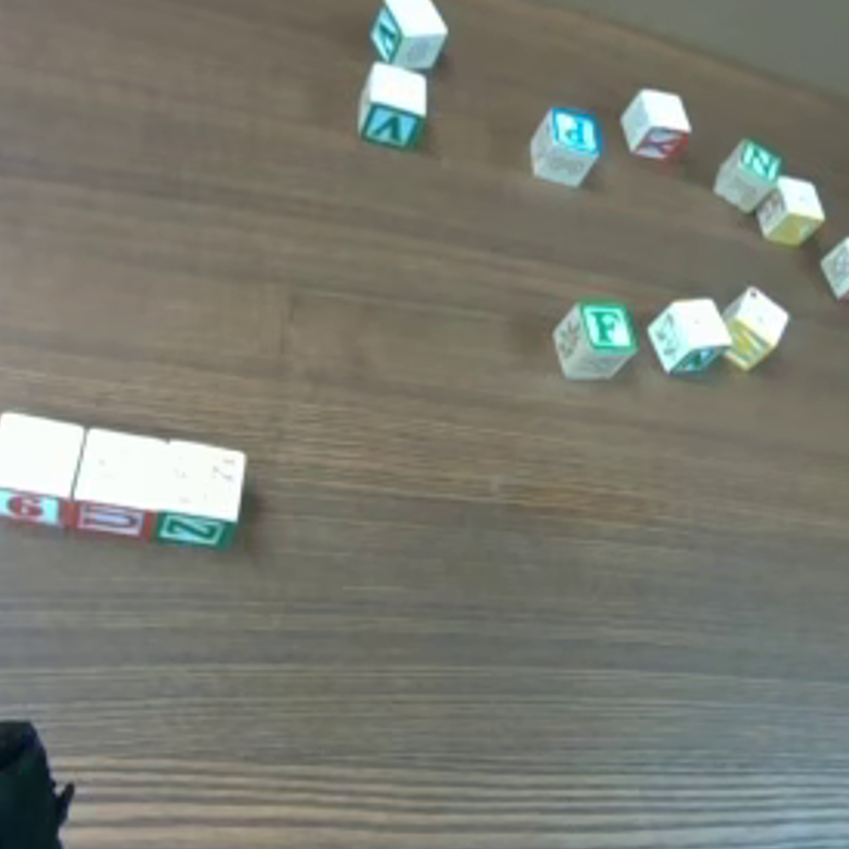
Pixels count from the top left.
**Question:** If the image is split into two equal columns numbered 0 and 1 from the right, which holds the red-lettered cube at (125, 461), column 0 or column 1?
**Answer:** column 1

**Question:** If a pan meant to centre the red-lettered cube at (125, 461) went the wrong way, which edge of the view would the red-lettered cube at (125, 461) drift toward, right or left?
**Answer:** left

